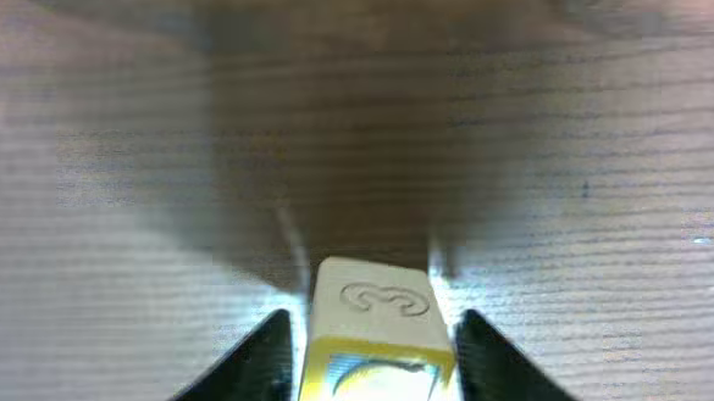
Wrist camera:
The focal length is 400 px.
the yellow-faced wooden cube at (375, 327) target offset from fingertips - right 0.002 meters, then up 0.011 meters, then back 0.009 meters
